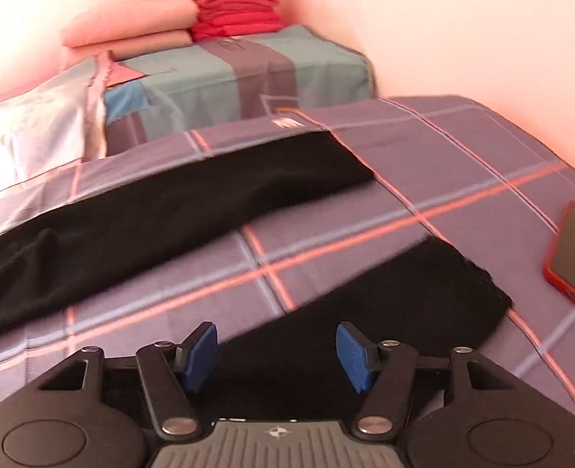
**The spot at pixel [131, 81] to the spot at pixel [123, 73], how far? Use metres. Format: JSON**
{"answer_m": 0.117}

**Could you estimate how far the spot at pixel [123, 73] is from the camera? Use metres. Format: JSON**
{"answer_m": 0.778}

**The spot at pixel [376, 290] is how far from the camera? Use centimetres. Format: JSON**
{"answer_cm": 22.6}

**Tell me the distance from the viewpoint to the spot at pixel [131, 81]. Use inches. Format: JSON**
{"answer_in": 28.0}

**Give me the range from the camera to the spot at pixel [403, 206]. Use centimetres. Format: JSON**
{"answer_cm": 30.5}

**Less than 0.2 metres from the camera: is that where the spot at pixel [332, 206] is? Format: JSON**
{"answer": false}

